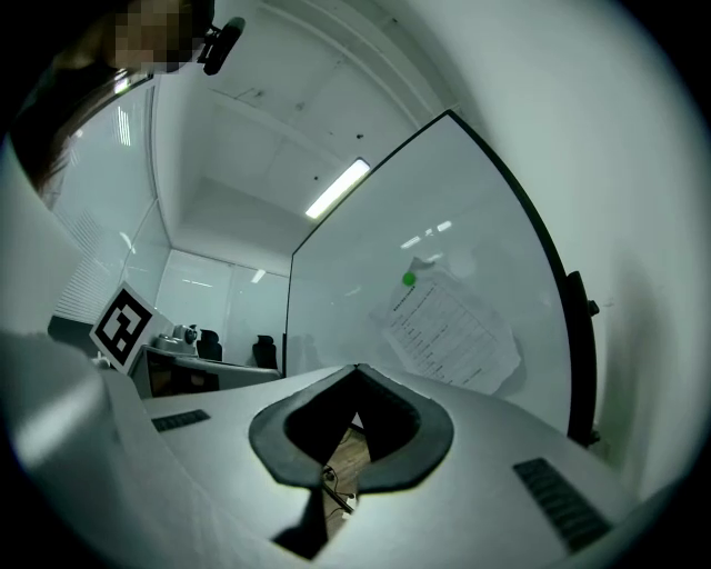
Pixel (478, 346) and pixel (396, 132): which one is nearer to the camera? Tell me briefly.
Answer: The closer one is pixel (478, 346).
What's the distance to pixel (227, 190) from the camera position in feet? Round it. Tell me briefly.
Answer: It's 8 feet away.
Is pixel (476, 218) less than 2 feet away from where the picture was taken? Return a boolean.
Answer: true
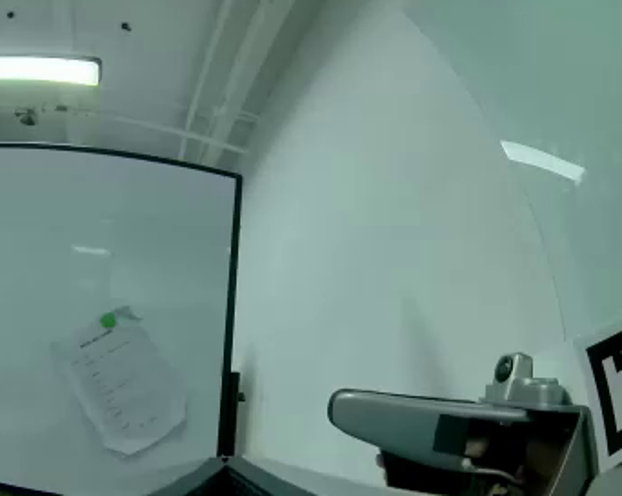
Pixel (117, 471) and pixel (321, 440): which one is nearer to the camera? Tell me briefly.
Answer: The closer one is pixel (117, 471).
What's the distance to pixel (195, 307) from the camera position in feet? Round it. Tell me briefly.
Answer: It's 2 feet away.
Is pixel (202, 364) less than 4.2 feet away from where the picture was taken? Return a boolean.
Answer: true
